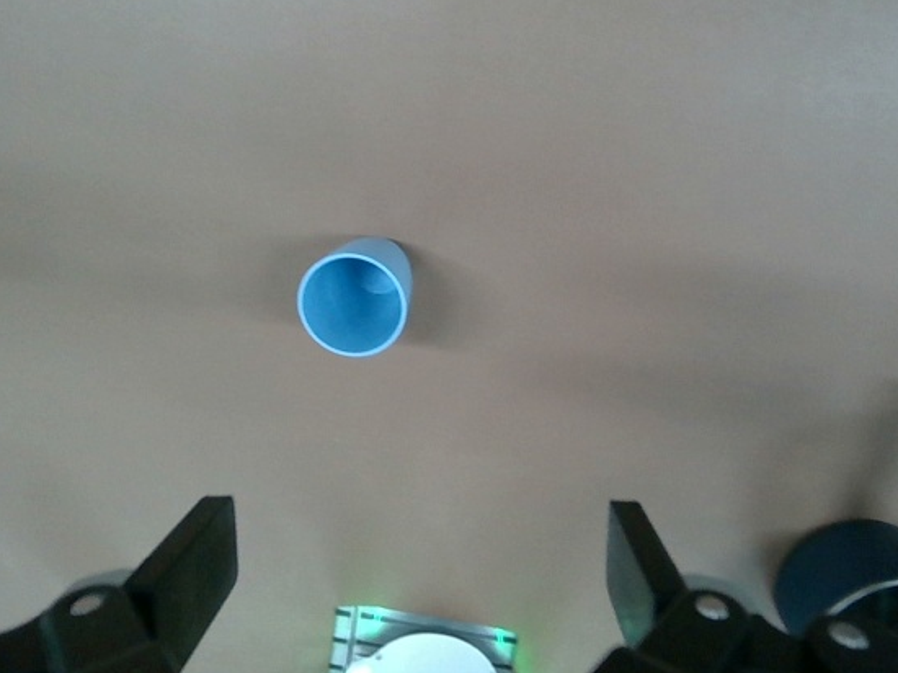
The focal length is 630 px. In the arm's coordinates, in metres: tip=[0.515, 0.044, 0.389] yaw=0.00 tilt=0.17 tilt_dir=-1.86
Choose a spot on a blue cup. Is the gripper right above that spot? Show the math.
Blue cup: pixel (355, 294)
Spot straight below the gripper: (473, 228)
Gap right in the image ≈ -0.100 m
Gap up in the image ≈ -0.053 m
Image right, in the arm's axes = (cos(yaw), sin(yaw)) = (cos(0.00), sin(0.00)) = (1.000, 0.000)
Image up, in the arm's axes = (-sin(yaw), cos(yaw)) = (0.000, 1.000)
Move = gap right · image right + gap up · image up = -0.100 · (1.000, 0.000) + (-0.053) · (0.000, 1.000) = (-0.100, -0.053) m
Target = tip + move = (0.515, 0.044) + (-0.100, -0.053) = (0.415, -0.009) m
Length of the move = √((-0.100)² + (-0.053)²) = 0.113 m
Lined up (within 0.02 m)? 0.113 ≥ 0.02, so no
